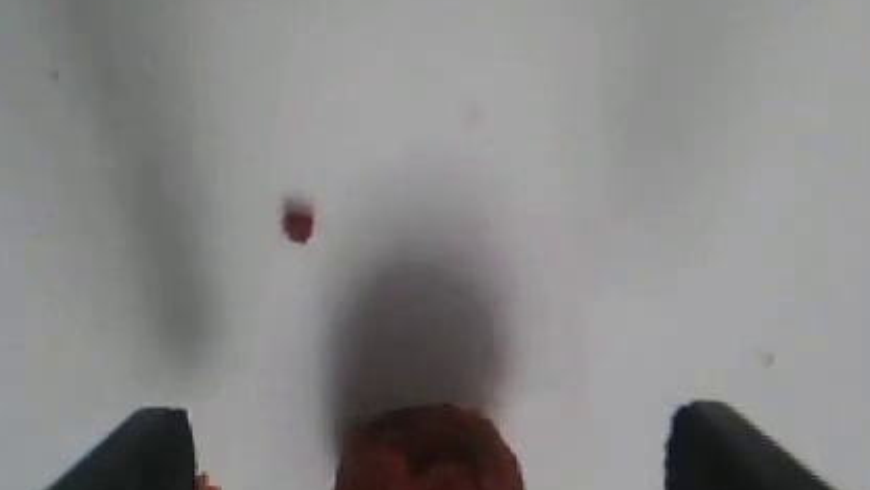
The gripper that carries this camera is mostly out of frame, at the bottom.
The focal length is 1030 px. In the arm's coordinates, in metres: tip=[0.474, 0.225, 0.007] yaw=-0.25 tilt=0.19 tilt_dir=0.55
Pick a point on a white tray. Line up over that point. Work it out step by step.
White tray: pixel (680, 45)
Spot straight below the gripper: (427, 456)
Error right in the picture ≈ 0.036 m
Error up in the picture ≈ 0.048 m
Picture right, in the arm's axes = (cos(yaw), sin(yaw)) = (cos(-0.25), sin(-0.25)) = (0.969, -0.247)
Picture up, in the arm's axes = (-sin(yaw), cos(yaw)) = (0.247, 0.969)
Move = error right · picture right + error up · picture up = 0.036 · (0.969, -0.247) + 0.048 · (0.247, 0.969) = (0.047, 0.038) m
Goal = tip + move = (0.474, 0.225) + (0.047, 0.038) = (0.521, 0.263) m
Length of the move = √(0.047² + 0.038²) = 0.060 m
Lined up before the move (within 0.02 m)? 0.060 ≥ 0.02, so no
